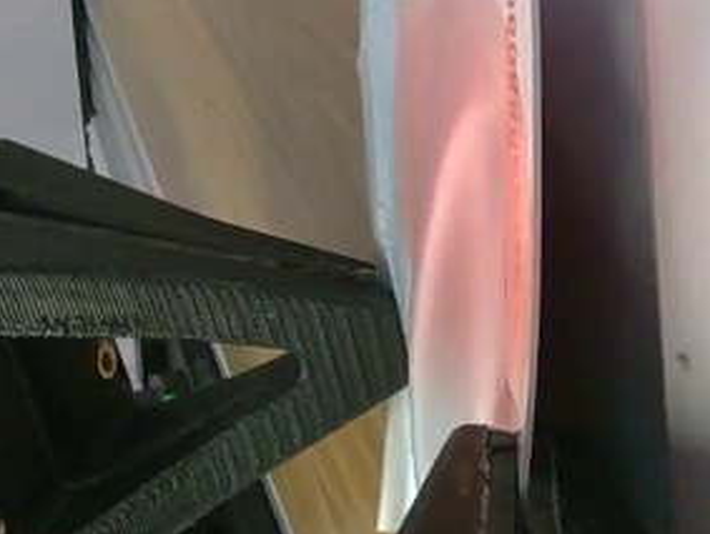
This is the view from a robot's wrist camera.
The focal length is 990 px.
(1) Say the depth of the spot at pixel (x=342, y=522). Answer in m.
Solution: about 0.227 m
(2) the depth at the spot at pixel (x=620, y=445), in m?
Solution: about 0.096 m
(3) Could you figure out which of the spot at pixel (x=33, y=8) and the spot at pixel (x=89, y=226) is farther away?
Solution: the spot at pixel (x=33, y=8)
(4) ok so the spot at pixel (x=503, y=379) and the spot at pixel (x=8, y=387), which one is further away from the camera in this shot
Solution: the spot at pixel (x=8, y=387)
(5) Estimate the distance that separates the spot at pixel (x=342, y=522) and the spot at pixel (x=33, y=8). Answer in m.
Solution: about 0.417 m
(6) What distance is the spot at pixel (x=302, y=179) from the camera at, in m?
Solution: about 0.209 m
